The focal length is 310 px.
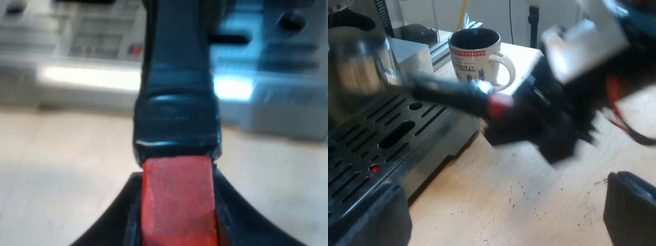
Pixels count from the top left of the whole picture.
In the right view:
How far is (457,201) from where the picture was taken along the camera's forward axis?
1.185 feet

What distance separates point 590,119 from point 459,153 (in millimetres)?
224

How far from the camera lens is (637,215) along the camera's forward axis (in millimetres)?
94

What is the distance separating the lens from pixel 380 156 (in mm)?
344

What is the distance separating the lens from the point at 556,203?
1.169 feet

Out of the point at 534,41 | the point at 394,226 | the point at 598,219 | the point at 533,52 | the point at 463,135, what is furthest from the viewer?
the point at 534,41

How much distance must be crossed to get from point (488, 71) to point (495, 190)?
0.194 m

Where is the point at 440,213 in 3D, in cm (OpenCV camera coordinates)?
(-6.3, 9.2, 34.9)

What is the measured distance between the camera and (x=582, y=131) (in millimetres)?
241

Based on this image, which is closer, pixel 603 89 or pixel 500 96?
pixel 603 89

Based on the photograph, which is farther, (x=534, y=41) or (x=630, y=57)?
(x=534, y=41)

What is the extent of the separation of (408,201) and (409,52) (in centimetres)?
24.5

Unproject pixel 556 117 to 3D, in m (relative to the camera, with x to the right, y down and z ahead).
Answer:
(0.046, -0.010, 0.236)

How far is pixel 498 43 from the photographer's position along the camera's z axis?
1.522 ft

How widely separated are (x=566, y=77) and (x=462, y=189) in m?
0.209

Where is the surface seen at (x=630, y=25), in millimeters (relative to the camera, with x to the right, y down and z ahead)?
(88, -69, 204)

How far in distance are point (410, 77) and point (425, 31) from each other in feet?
1.459

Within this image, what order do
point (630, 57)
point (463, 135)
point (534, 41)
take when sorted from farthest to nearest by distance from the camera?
point (534, 41), point (463, 135), point (630, 57)

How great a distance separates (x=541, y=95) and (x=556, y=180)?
0.578 ft

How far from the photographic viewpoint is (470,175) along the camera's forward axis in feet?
1.289

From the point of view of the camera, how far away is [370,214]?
9.3 cm

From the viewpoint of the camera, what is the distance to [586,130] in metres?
0.244
